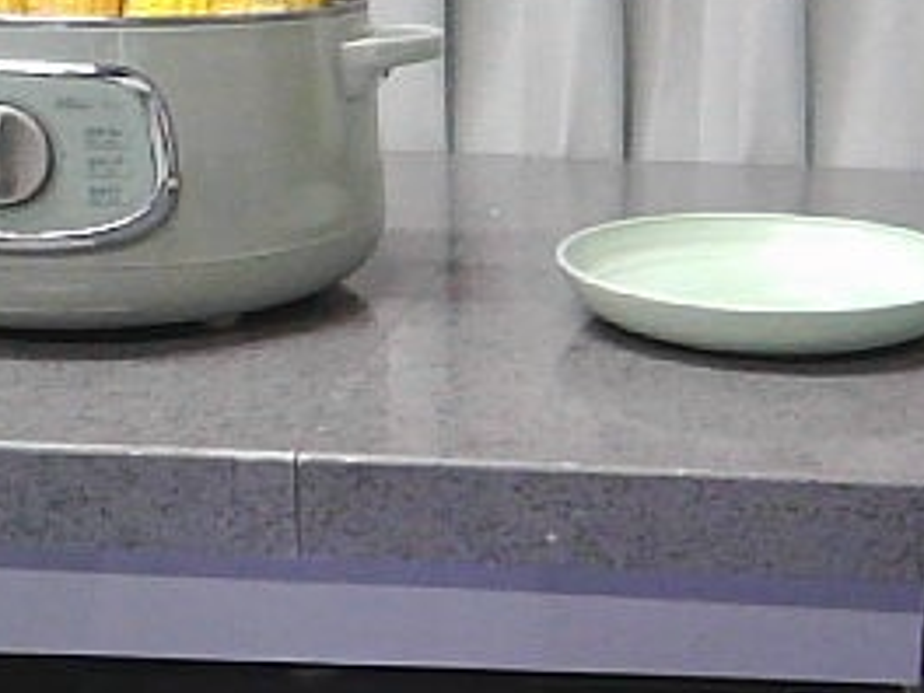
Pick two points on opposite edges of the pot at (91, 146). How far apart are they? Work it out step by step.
True size: about 12.1 cm
Edge pixels: (87, 325), (94, 17)
Size in the image = sqrt((94 - 87)^2 + (325 - 17)^2) = 308 px
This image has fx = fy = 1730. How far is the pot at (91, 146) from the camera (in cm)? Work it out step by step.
Depth = focal length * true size / size in the image = 1730 * 12.1 / 308 = 68.0 cm
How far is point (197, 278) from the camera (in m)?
0.702
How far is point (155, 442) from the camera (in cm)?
60.9
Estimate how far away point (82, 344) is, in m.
0.715
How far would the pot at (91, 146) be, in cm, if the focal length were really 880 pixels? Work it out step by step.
Depth = focal length * true size / size in the image = 880 * 12.1 / 308 = 34.6 cm
